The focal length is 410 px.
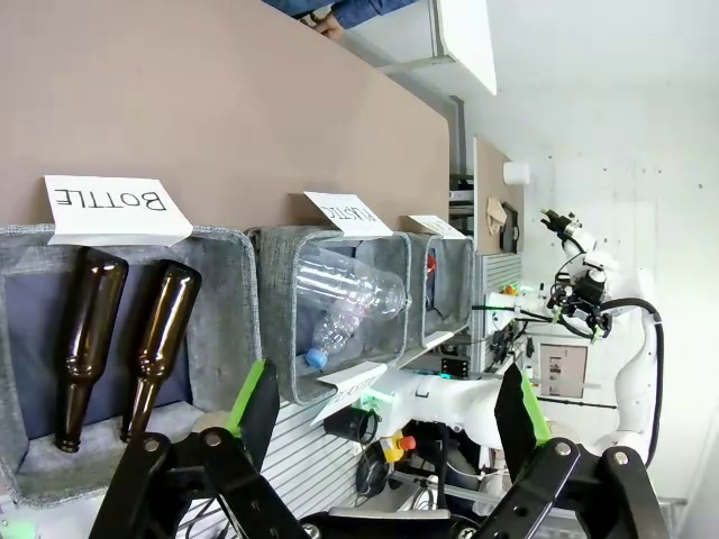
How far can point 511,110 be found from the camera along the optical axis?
10.301ft

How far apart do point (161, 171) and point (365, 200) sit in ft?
1.361

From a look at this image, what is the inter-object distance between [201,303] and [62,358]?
18.1 centimetres

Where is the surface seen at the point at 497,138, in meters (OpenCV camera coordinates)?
(1.199, -1.191, 3.275)

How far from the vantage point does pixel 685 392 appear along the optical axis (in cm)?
247.5

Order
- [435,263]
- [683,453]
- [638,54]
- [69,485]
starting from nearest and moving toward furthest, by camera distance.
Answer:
1. [69,485]
2. [435,263]
3. [638,54]
4. [683,453]

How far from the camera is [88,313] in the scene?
0.304m

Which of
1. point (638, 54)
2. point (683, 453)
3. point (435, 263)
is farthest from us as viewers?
point (683, 453)

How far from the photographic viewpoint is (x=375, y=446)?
3.543 feet

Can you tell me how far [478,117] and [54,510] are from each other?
12.216ft

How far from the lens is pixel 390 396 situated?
976 millimetres

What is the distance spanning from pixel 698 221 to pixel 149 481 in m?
3.521

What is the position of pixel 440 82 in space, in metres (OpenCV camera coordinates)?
(0.666, -1.574, 3.027)

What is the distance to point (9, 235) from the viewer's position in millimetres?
219

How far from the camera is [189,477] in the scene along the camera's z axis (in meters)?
0.090

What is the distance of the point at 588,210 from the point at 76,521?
3.445 metres

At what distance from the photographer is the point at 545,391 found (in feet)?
8.930

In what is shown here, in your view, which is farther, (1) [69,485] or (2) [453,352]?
(2) [453,352]

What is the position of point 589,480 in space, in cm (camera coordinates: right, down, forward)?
(6.0, 5.4, 8.6)

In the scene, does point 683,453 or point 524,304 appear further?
point 683,453

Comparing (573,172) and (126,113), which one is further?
(573,172)

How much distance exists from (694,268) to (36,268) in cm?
358.1

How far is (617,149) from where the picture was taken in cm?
266.7
